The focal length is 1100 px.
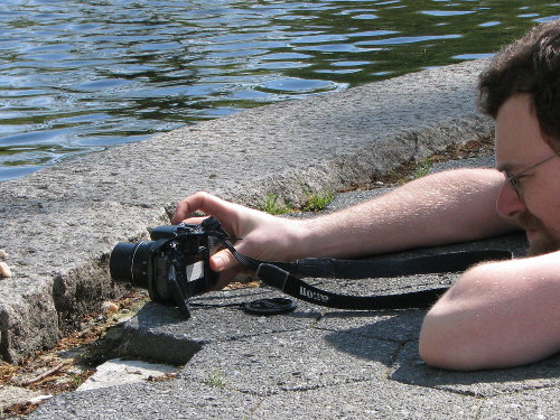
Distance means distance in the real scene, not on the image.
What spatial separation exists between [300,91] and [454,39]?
2.09 metres

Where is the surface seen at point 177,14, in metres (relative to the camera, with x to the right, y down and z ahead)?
(-1.03, -1.97, 11.11)

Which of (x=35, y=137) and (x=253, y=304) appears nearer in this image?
(x=253, y=304)

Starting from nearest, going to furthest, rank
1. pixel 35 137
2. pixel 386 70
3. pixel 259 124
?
pixel 259 124 → pixel 35 137 → pixel 386 70

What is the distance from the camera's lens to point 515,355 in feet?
7.44

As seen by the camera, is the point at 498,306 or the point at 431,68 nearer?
the point at 498,306

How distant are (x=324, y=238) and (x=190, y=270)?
0.47 m

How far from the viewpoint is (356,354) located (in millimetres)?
2553

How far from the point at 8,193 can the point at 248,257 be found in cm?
136

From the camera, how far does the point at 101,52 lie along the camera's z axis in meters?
8.82

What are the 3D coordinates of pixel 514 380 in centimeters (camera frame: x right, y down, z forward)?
(48, 35, 222)

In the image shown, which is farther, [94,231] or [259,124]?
[259,124]

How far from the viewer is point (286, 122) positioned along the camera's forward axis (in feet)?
16.8

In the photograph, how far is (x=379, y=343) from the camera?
2624 mm

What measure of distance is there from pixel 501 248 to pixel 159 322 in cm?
114

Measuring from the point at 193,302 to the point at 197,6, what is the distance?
907 cm

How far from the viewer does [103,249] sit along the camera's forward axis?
3398mm

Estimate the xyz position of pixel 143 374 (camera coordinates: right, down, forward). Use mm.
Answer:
(-344, 417, 2803)

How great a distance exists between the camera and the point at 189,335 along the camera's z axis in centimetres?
281

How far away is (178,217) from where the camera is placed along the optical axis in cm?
329

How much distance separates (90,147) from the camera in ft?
19.2

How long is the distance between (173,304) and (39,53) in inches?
246

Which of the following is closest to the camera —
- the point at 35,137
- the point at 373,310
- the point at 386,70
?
the point at 373,310
